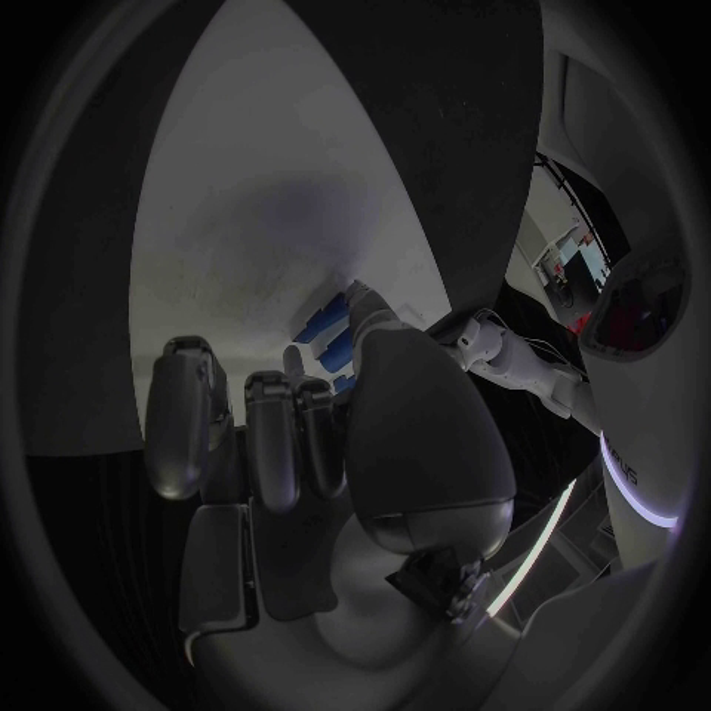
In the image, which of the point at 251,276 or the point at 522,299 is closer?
the point at 251,276

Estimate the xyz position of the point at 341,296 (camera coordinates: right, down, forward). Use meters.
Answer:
(-0.006, -0.036, 0.150)

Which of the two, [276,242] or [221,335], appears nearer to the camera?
[276,242]

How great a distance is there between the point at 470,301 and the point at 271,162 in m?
0.385

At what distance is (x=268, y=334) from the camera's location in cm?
15.4

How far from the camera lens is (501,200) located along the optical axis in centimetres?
13.7

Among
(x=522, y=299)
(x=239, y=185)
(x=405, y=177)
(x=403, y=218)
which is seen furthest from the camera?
(x=522, y=299)

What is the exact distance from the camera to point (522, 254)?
3.462 feet

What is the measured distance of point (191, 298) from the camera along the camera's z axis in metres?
0.090

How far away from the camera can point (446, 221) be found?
0.135 meters

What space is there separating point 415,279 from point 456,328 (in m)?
0.358

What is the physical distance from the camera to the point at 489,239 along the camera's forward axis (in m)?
0.185

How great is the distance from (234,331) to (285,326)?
4.0cm

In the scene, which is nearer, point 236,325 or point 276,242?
point 276,242

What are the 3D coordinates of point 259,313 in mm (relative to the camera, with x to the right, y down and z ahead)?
(-63, -24, 130)

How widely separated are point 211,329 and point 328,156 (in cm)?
11.2

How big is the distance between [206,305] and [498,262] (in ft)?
1.197

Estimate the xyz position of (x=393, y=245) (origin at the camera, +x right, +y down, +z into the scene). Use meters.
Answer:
(0.031, -0.064, 0.133)

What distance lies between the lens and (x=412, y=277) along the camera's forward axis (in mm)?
179

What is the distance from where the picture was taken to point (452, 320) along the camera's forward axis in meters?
0.389

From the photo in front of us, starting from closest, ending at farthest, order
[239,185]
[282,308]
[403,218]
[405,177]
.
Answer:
[239,185] < [405,177] < [403,218] < [282,308]

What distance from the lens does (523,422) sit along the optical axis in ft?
3.341

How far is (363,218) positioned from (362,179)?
0.021 m
